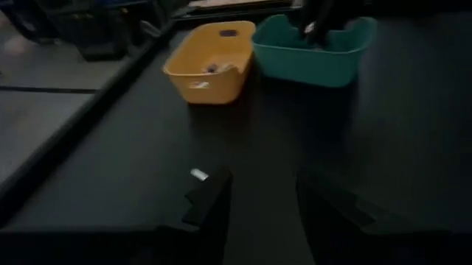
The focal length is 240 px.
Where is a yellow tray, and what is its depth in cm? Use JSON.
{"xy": [217, 45], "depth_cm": 42.4}
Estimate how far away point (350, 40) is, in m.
0.349
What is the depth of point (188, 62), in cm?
38.4
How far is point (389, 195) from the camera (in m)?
0.215
